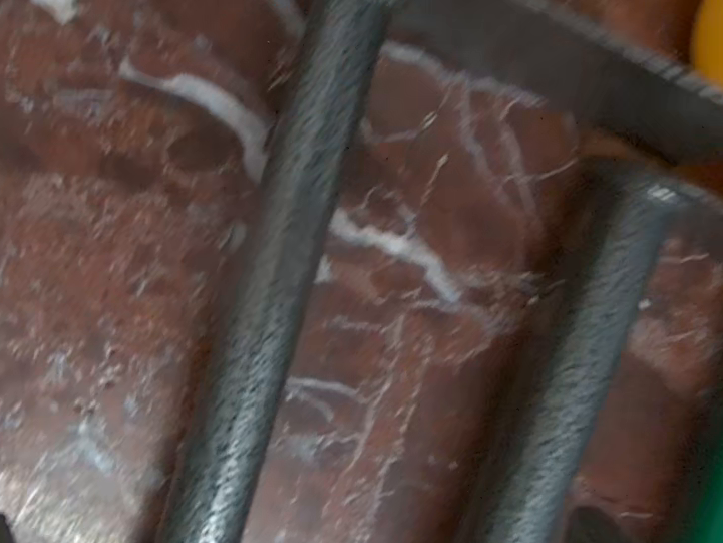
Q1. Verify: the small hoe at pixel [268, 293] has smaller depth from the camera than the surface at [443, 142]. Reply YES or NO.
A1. YES

